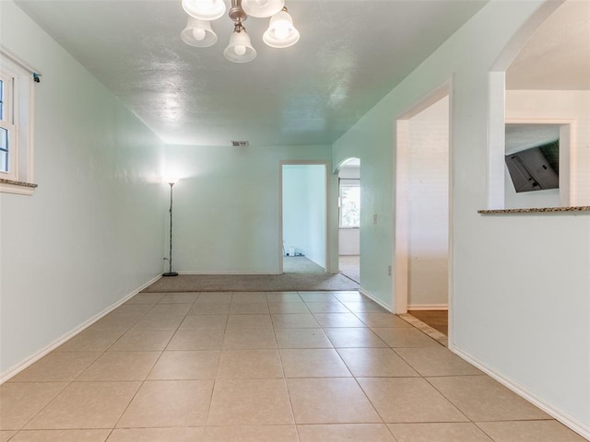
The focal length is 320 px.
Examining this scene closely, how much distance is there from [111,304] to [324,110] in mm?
3274

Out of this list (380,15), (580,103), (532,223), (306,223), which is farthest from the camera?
(306,223)

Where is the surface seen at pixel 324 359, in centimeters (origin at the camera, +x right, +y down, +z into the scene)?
(21, 97, 222)

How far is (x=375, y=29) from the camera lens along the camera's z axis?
7.32ft

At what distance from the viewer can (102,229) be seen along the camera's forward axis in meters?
3.19

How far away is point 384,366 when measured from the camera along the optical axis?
6.97 feet

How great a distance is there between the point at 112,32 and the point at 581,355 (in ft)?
11.1

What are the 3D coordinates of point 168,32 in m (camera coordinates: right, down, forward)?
(-0.90, -1.34, 2.26)

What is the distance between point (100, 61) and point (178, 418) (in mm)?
2817

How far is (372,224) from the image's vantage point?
3926mm

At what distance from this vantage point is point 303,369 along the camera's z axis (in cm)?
207

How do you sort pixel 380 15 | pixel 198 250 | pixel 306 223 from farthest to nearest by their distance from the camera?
pixel 306 223 > pixel 198 250 > pixel 380 15

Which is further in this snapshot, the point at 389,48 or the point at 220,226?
the point at 220,226

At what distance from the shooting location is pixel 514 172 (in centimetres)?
408

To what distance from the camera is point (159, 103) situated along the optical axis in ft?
12.2

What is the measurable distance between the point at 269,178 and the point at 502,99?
429 centimetres

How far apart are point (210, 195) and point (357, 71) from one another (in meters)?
3.76

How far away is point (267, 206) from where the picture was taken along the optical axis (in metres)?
5.92

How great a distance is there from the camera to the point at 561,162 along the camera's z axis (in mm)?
3445

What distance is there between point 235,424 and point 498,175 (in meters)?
2.07

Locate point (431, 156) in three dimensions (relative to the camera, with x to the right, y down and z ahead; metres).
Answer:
(1.49, -0.71, 3.45)

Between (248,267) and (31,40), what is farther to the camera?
(248,267)

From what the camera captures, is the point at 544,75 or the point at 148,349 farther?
the point at 544,75
